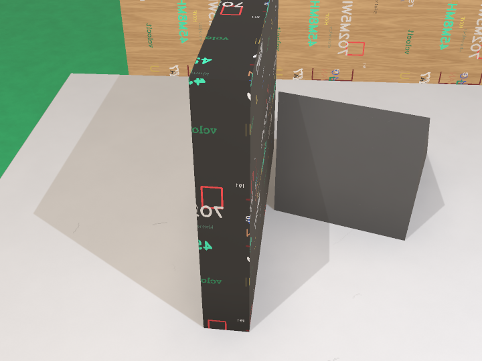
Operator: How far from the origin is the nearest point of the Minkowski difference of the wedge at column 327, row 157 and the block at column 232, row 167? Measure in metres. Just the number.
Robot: 0.007
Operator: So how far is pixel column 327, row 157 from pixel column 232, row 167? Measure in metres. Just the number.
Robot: 0.139
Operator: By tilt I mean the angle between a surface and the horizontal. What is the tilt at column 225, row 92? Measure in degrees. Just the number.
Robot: 90
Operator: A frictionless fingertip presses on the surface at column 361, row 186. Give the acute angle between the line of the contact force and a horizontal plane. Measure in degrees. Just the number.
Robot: 0
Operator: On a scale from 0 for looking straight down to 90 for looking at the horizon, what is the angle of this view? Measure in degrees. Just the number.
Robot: 54
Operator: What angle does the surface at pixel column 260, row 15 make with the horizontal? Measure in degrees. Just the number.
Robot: 0
